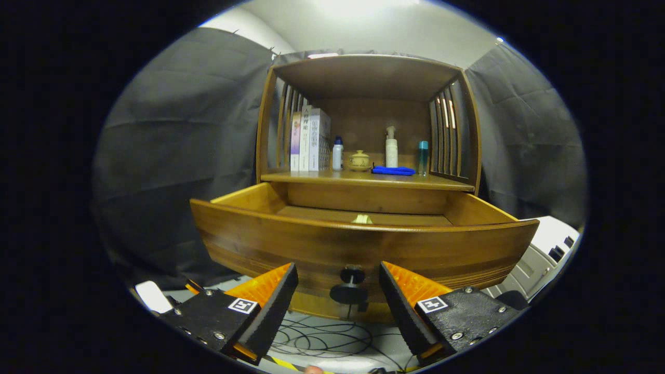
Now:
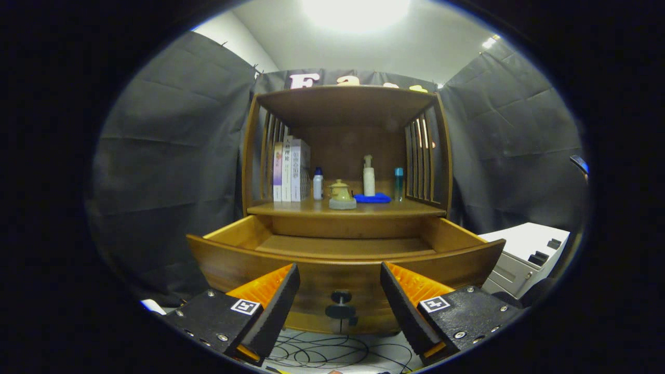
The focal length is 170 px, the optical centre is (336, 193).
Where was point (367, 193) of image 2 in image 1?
[389, 165]
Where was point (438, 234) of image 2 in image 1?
[464, 211]
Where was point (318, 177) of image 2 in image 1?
[337, 147]
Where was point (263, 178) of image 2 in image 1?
[280, 148]
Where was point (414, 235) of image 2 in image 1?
[437, 212]
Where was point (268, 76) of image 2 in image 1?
[285, 56]
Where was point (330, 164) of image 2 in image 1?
[350, 136]
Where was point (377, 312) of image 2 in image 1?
hidden
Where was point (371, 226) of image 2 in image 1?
[393, 199]
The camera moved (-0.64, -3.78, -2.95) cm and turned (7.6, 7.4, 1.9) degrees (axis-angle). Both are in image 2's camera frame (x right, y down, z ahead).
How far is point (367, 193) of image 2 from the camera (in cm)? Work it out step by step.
Same point in image 1: (389, 165)
Lens distortion: small
Without the rotation = (389, 165) rotated by (-7.6, -7.4, -1.9) degrees = (365, 187)
Parallax in y = 187 − 193 = -6 px, too small to triangulate
Estimated depth ≈ 65.9 cm
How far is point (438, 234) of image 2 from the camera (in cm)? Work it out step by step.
Same point in image 1: (464, 211)
Lens distortion: too large to triangulate
Estimated depth ≈ 37.3 cm
